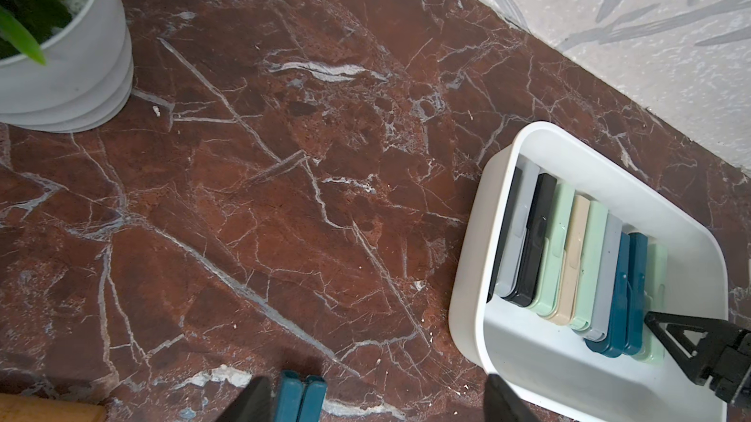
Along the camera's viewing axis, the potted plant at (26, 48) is 145mm out.
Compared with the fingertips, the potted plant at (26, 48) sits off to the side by 158mm to the left.
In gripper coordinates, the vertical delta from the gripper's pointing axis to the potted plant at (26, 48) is 84mm up.
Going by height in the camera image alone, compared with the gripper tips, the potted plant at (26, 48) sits higher.
